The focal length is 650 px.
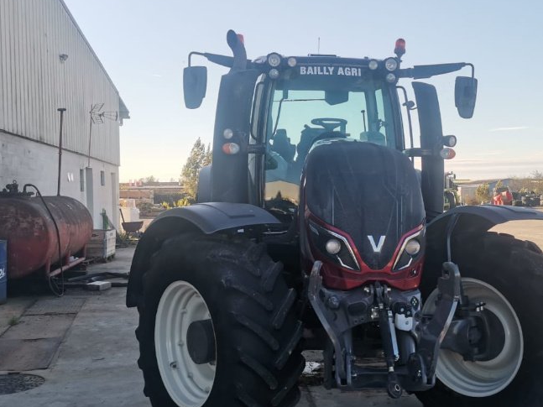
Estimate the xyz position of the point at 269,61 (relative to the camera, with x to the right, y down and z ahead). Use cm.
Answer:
(-1, -108, 498)

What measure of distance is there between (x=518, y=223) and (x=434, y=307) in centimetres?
2763

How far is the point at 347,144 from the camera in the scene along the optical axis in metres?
4.10

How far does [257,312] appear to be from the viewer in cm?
354

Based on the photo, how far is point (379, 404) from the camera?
188 inches

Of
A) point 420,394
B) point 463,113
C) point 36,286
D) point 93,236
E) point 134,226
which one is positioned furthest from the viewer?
point 134,226

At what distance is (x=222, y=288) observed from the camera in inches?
141

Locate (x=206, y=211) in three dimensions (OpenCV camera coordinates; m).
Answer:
(-0.40, 0.05, 4.11)

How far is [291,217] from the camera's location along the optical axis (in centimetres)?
486

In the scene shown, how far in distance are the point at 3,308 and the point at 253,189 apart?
5.45m

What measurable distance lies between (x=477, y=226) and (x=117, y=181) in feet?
78.5

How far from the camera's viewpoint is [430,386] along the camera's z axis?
11.5ft

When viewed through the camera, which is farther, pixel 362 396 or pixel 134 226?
pixel 134 226

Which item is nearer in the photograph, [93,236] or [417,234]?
[417,234]

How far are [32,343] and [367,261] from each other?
4.56m

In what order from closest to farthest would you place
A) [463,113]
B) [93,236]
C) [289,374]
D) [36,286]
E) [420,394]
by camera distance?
[289,374]
[420,394]
[463,113]
[36,286]
[93,236]

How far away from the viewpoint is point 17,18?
42.4ft

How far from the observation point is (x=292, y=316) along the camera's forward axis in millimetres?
3688

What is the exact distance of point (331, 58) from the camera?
5256 millimetres

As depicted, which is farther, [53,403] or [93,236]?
[93,236]

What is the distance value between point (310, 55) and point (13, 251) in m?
6.03

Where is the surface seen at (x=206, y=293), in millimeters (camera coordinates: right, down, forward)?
(-370, 511, 3718)

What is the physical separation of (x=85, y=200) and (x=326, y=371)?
17.8 m
